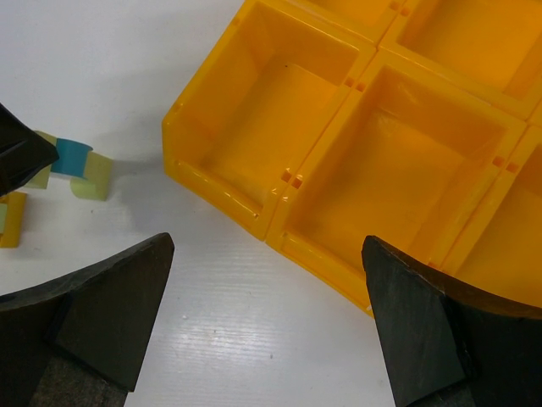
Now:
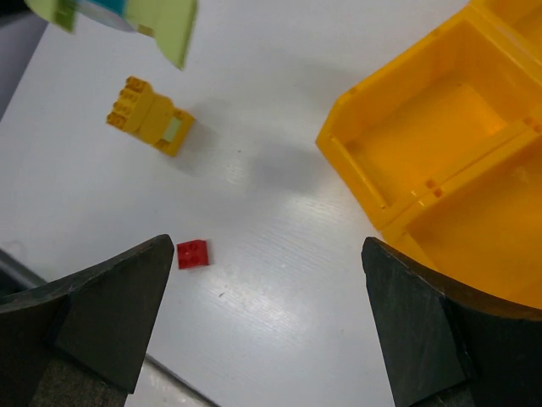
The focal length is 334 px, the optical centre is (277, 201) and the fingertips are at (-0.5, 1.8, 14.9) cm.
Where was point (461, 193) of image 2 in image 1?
[324, 172]
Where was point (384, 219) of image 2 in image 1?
[262, 227]
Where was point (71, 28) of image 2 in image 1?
out of view
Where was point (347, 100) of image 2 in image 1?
[174, 119]
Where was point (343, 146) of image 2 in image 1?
[193, 166]
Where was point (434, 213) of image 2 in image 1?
[306, 201]
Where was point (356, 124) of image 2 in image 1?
[200, 138]
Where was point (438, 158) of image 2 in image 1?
[294, 144]
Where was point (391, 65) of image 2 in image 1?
[205, 68]
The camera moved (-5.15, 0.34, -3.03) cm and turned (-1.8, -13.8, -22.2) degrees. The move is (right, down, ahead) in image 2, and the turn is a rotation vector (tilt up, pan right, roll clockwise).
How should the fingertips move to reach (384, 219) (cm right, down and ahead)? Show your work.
In image 1: (262, 227)
Lens distortion: small
Corrected for the turn = (262, 227) rotated by (1.8, 13.8, 22.2) degrees = (334, 225)
Parallax in x = 334 − 384 = -50 px
Pixels from centre = 334 − 277 = 57 px
Depth = (focal length × move right − pixels from centre × move ahead) ÷ parallax = (334 × (-5.15) − 57 × (-3.03)) ÷ (-50) = (-1720.1 − (-172.71)) ÷ (-50) = -1547.39 ÷ (-50) = 30.9 cm
Right of the camera = (x − centre x) × depth ÷ focal length = (384 − 277) × 30.9 ÷ 334 = 9.9 cm
Down from the camera = (y − centre y) × depth ÷ focal length = (219 − 201) × 30.9 ÷ 334 = 1.7 cm
From the fingertips = (right, down, depth) − fingertips = (9.9, 1.7, 30.9) − (-0.5, 1.8, 14.9) = (10.4, -0.1, 16.0) cm
Between the fingers? no
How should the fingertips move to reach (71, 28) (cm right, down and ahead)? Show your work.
In image 1: out of view, so can't triangulate
Depth by eye ≈ 21.5 cm
Right of the camera ≈ -13.5 cm
Down from the camera ≈ -11.3 cm
From the fingertips = (right, down, depth) − fingertips = (-13.5, -11.3, 21.5) − (-0.5, 1.8, 14.9) = (-13.0, -13.1, 6.6) cm
Between the fingers? no
